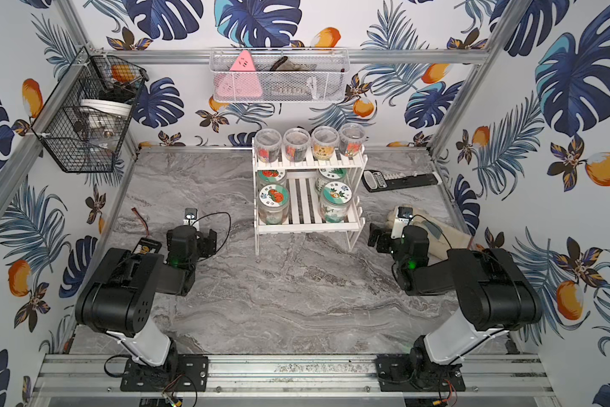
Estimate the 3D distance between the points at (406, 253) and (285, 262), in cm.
34.4
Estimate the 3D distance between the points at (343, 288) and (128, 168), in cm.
91.4
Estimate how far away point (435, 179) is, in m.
1.13
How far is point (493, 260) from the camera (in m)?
0.56
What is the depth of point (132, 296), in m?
0.47
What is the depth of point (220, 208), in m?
1.07
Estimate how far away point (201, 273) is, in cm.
92.6
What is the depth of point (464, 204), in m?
1.11
